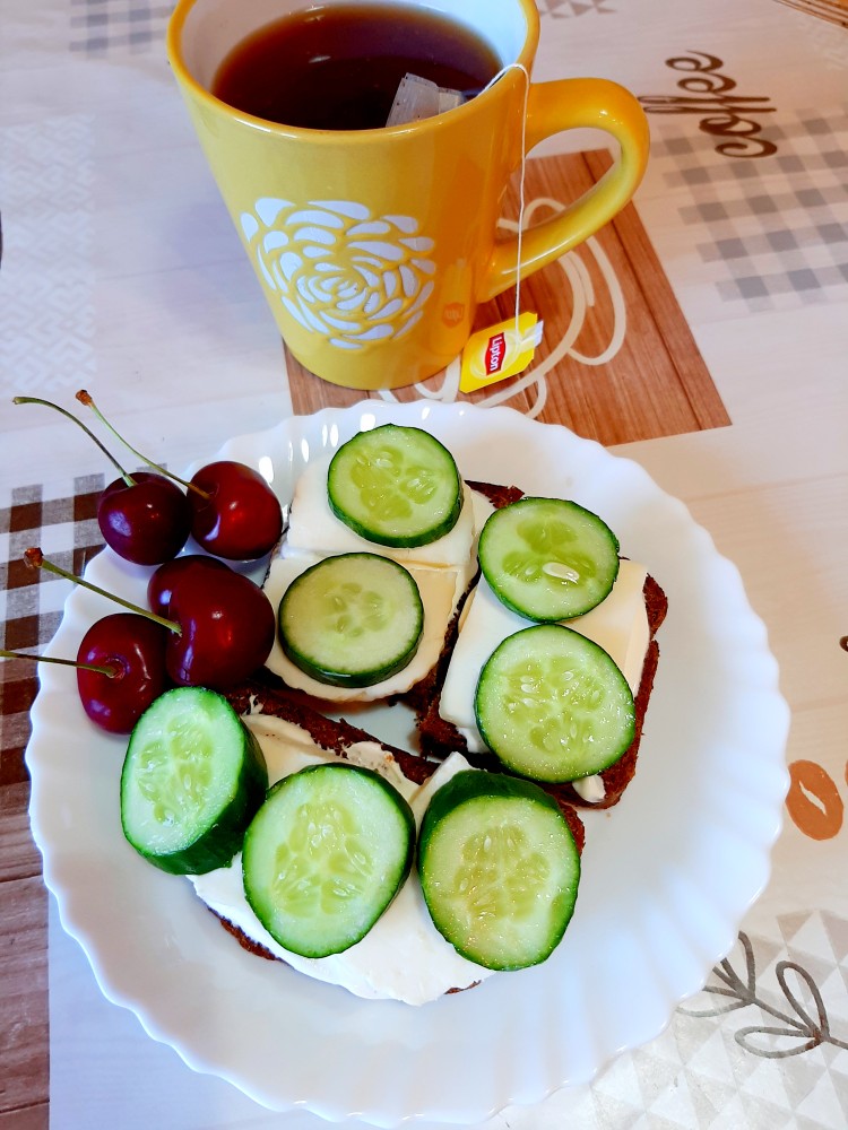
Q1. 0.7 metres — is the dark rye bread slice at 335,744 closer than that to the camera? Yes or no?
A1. yes

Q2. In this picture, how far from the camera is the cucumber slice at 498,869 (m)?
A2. 0.268 metres

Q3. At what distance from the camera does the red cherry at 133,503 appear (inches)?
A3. 12.1 inches

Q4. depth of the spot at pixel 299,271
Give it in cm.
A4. 31.3 centimetres

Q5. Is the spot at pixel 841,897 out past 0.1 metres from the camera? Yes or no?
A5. yes

